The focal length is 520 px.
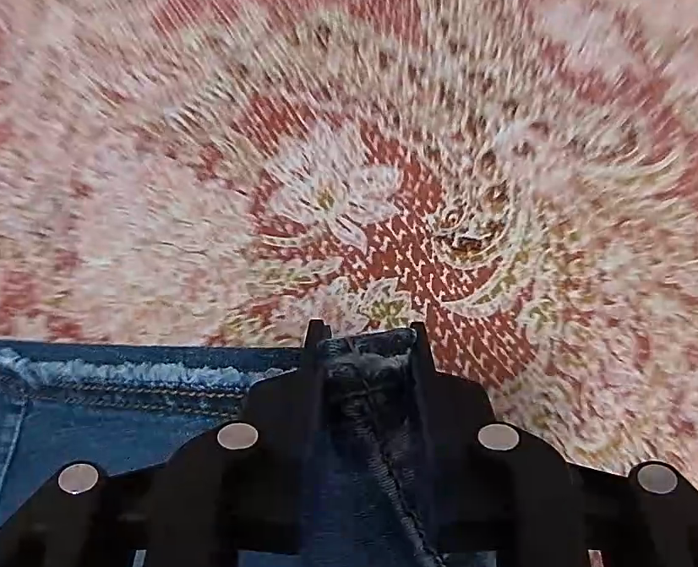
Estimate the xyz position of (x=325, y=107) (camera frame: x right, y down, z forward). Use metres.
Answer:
(-0.010, -0.070, 0.202)

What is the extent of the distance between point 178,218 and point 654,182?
0.619ft

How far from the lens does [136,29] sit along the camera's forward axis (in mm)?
229

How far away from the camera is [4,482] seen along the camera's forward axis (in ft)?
0.48

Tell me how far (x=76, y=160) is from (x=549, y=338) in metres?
0.21

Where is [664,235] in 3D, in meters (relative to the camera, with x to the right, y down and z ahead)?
(0.120, -0.015, 0.173)

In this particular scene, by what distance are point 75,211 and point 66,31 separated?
12.2 centimetres

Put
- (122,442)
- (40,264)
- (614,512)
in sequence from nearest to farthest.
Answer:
(614,512)
(122,442)
(40,264)

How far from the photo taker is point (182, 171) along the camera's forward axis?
200 millimetres

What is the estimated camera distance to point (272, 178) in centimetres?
19.5

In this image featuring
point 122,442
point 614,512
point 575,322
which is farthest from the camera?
point 575,322

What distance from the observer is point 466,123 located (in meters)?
0.19

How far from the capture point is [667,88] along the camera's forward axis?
189mm

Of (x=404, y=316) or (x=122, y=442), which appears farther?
(x=404, y=316)

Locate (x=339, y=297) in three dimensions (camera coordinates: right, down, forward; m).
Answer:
(-0.003, 0.005, 0.180)

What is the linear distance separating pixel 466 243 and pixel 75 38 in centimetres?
23.2

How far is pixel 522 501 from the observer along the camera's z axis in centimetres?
6.6

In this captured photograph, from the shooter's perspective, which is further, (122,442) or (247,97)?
(247,97)

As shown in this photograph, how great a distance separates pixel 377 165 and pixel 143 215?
0.313 feet

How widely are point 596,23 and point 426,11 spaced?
8.2cm

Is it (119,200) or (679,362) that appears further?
(119,200)

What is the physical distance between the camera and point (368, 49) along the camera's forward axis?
0.682ft

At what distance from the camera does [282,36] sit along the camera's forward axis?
215 mm
